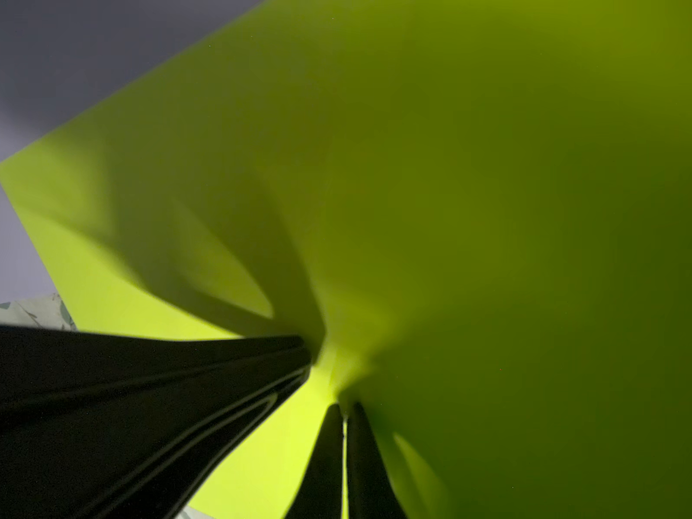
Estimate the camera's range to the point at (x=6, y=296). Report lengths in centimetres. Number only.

20

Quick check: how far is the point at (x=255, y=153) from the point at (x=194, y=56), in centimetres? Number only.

3

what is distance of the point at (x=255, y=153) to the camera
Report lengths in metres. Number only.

0.08

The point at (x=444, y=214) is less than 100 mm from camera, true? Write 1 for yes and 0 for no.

1

